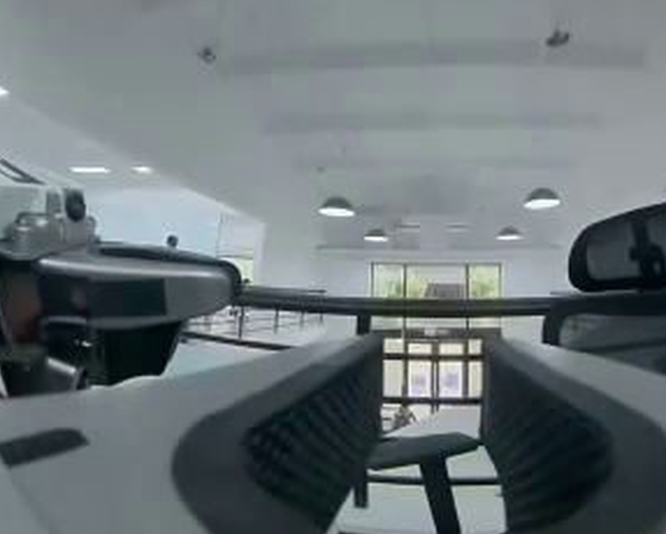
Input: So which is further, the spot at (462, 26) or the spot at (154, 35)?
Output: The spot at (154, 35)
Input: Can you measure the spot at (235, 112) to the spot at (462, 26)? Give it in m.
Output: 3.37 m
Input: Do you think the spot at (511, 1) or the spot at (606, 254) is closer to the camera?
Output: The spot at (606, 254)
Input: Camera distance of the spot at (235, 112)? Give it in m.
Output: 4.76 m
Input: what is distance of the spot at (381, 94) to the camera
Give it in m.
Output: 4.29 m
Input: Need depth of the spot at (664, 5) from the camera. Give it in m.
Output: 1.68 m
